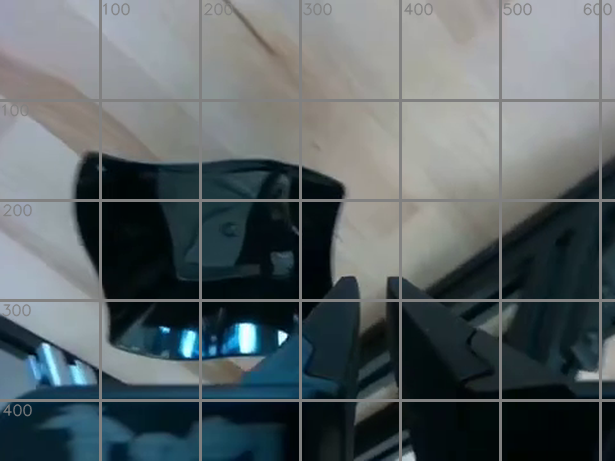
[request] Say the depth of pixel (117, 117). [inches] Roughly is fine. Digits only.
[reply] 6
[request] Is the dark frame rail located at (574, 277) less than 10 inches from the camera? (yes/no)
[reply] yes
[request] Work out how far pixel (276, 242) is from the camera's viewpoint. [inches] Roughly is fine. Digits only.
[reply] 7
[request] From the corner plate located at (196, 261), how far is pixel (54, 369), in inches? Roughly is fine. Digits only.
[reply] 4
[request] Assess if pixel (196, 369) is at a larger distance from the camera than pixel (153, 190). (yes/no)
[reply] yes
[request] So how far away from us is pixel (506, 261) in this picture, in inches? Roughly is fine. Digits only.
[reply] 7
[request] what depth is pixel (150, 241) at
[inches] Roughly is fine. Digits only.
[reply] 7
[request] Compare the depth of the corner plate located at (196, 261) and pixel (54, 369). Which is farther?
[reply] pixel (54, 369)
